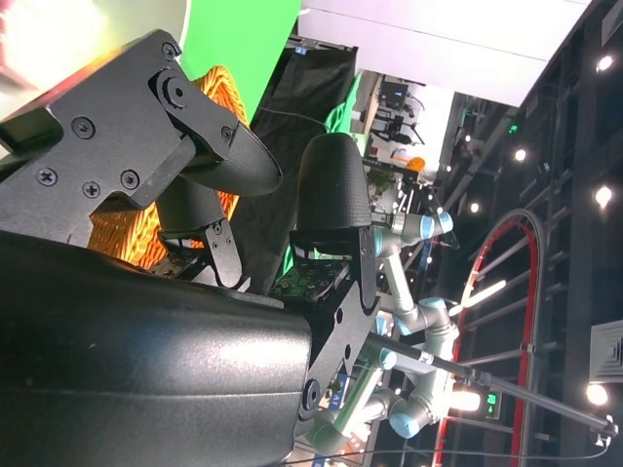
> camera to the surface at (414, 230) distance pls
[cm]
138 centimetres.
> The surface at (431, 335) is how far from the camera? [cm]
I'd estimate 175 centimetres.
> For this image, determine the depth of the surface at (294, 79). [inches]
That's 57 inches.
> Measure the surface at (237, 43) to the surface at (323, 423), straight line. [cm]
I get 128 centimetres.
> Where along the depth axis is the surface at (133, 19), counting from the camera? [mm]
328 millimetres.
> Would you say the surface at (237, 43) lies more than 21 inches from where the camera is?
Yes
